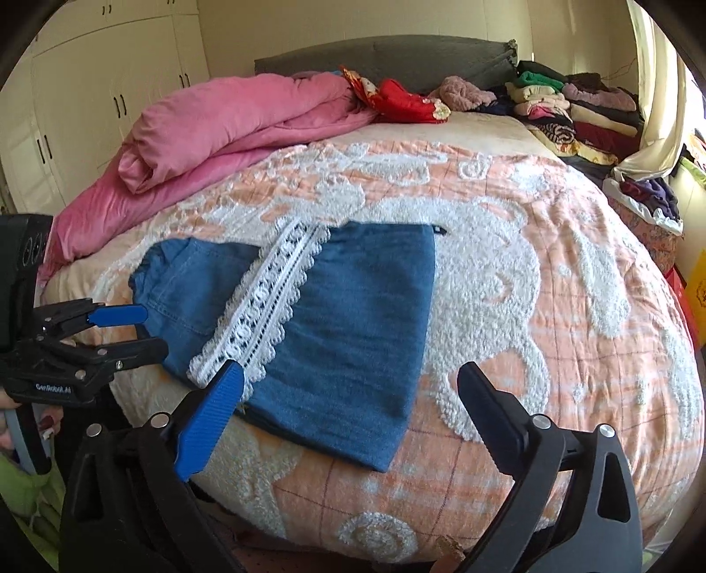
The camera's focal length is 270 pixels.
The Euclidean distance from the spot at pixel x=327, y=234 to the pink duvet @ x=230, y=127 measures 50cm.
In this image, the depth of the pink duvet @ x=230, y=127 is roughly 53cm.
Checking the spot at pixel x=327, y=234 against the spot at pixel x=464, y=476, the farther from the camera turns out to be the spot at pixel x=327, y=234.
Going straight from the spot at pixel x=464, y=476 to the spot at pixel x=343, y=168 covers 56cm.
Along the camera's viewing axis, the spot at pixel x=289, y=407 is 18cm out.
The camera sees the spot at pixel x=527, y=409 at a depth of 15cm.
